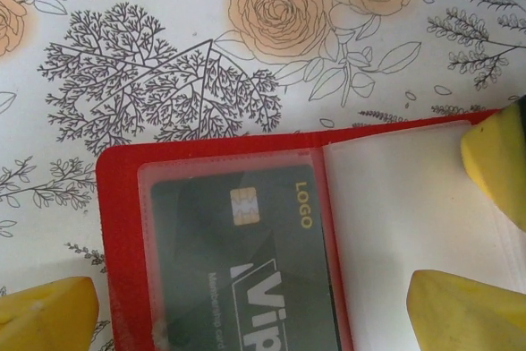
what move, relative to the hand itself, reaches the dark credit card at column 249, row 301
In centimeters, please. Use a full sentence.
The gripper-frame move from the fingertips to the dark credit card at column 249, row 301 is 0.1 cm left, 1.2 cm down and 0.7 cm forward.

